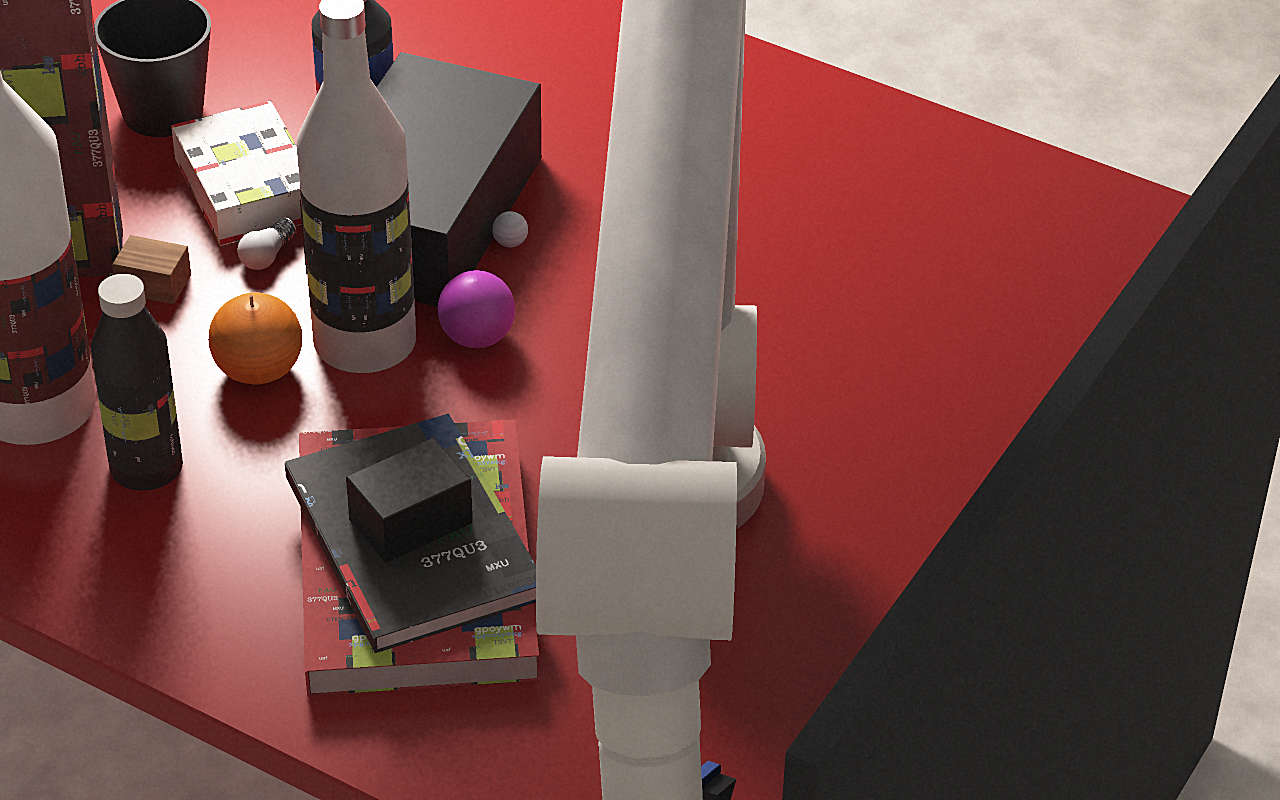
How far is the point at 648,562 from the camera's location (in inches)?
61.50

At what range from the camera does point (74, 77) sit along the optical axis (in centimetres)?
212.7

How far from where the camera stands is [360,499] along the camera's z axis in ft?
6.499

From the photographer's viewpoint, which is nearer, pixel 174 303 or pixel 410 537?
pixel 410 537

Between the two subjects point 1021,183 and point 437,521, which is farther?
point 1021,183

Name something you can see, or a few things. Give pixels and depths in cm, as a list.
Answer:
- ball (476, 309): 216.3 cm
- box (240, 169): 229.4 cm

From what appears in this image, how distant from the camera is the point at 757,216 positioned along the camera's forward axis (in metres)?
2.316

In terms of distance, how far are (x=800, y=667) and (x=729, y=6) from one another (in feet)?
1.478

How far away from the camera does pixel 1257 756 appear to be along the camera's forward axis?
2712 millimetres

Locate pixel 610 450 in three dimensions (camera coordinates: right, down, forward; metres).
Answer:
(-0.016, 0.027, 1.608)

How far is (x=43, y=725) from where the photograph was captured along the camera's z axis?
2.721m

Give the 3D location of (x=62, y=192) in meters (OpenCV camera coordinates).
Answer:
(-0.390, -0.140, 2.020)

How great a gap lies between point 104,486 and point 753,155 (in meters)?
0.597

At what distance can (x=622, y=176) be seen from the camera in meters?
1.730

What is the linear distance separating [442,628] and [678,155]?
40.7 cm

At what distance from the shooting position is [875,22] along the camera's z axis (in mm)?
3512

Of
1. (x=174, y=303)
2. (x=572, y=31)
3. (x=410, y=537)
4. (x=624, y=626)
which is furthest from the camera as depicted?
(x=572, y=31)

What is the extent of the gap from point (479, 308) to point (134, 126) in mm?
387
